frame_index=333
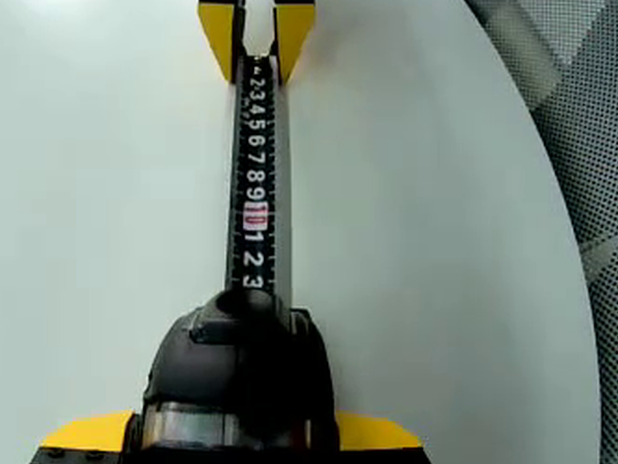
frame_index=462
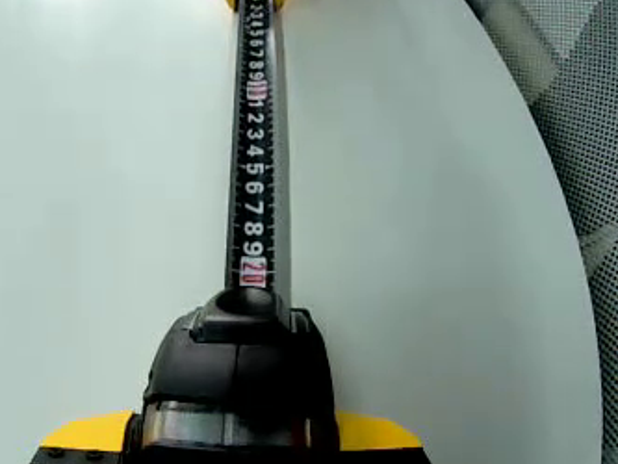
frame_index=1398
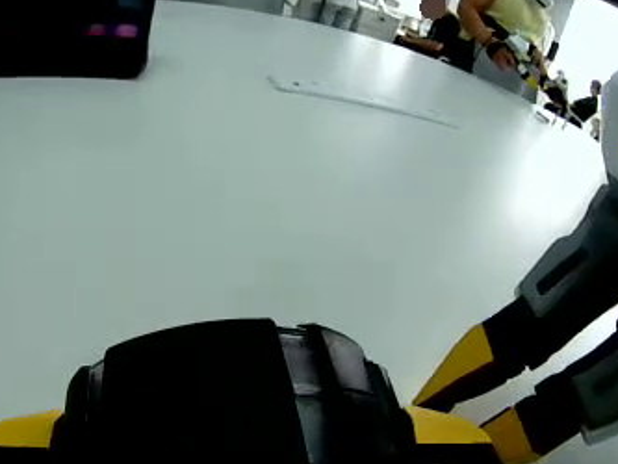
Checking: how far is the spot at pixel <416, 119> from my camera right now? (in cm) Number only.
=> 53
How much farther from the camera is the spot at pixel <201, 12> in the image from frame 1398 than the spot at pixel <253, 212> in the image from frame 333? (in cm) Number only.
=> 57
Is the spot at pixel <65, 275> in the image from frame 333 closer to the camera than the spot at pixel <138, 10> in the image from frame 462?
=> yep
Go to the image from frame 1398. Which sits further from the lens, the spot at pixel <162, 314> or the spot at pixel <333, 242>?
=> spot at pixel <333, 242>
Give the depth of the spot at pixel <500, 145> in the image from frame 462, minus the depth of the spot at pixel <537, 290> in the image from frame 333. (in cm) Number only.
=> 3
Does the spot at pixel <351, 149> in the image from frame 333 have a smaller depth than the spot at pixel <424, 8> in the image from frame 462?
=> yep
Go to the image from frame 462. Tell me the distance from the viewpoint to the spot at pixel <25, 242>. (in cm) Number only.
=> 17
